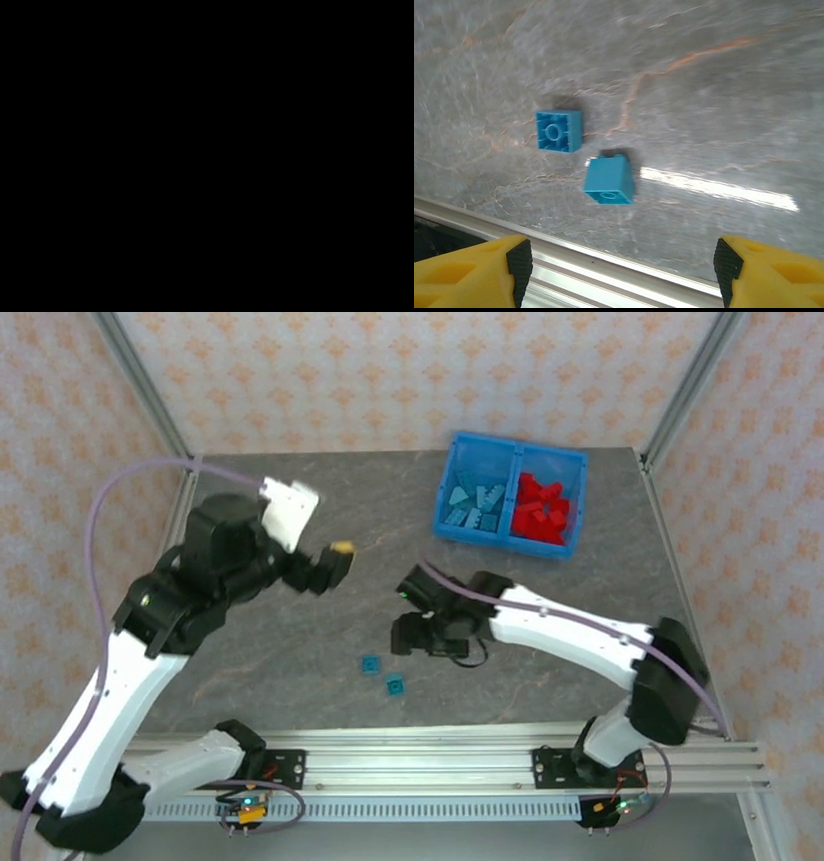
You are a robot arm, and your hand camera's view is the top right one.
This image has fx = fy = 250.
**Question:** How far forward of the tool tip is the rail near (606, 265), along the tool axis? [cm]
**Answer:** roughly 10.8 cm

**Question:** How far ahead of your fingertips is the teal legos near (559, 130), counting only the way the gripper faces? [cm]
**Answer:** roughly 11.6 cm

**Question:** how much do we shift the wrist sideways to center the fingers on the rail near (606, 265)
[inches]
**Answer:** 0.6 in to the left

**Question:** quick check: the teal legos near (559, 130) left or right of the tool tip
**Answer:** left

